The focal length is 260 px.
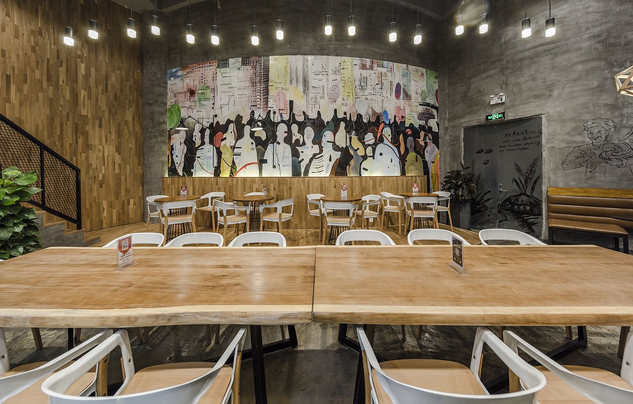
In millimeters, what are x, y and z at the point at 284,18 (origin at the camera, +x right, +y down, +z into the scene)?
(-790, -4541, 6531)

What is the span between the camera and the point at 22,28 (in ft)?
15.6

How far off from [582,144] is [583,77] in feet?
4.02

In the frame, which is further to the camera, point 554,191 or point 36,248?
point 554,191

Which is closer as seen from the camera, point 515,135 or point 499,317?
point 499,317

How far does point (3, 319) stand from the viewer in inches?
39.3

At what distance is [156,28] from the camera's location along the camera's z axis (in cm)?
486

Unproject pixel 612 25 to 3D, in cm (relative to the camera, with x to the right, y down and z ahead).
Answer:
(509, -303, 452)

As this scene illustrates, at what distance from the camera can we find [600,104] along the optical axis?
4605mm

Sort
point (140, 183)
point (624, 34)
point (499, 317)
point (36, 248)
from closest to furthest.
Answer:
point (499, 317), point (36, 248), point (624, 34), point (140, 183)

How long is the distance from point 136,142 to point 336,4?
242 inches

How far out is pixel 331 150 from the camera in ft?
21.7

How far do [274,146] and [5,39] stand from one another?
4.93m

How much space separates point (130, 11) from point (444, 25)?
8.20 meters

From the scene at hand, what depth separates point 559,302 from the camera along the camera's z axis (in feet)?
3.48

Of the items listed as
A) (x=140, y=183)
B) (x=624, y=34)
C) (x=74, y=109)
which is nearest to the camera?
(x=624, y=34)

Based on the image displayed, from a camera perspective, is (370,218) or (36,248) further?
(370,218)

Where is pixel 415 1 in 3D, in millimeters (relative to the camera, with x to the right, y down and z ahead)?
(2592, -5284, 6930)

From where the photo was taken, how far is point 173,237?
554 centimetres

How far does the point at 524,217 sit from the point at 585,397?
19.0ft

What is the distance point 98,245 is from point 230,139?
347cm

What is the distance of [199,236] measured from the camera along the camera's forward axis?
7.43 feet

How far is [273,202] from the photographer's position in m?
6.52
